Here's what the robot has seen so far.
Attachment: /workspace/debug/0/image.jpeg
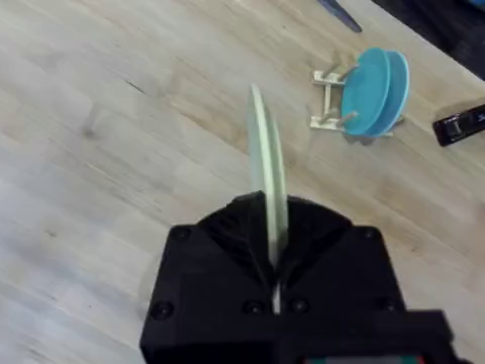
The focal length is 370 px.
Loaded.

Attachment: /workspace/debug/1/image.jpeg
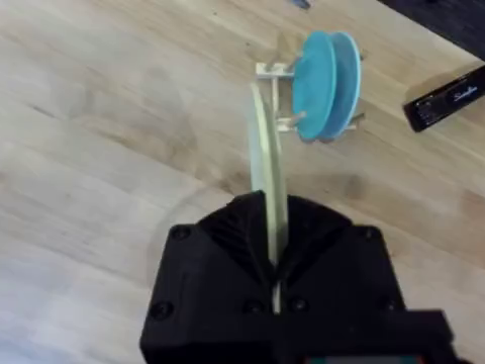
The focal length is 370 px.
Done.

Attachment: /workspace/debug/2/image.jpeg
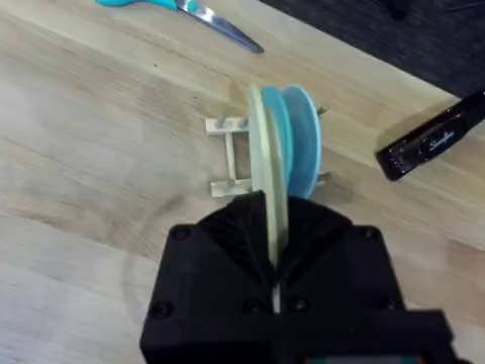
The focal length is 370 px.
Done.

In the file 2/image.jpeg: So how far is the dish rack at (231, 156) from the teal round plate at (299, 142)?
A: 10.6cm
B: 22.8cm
A
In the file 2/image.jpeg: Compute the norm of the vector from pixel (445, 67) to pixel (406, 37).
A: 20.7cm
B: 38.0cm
A
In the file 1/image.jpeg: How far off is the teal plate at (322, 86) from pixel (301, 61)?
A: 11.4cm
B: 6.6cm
B
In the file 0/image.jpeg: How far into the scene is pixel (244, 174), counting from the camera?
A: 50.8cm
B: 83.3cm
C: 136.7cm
A
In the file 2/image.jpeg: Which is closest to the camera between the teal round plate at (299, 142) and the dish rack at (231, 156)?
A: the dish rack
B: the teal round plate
B
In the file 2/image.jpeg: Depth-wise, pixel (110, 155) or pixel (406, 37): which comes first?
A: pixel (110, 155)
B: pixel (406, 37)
A
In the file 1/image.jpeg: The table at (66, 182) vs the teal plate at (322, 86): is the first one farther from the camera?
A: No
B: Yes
B
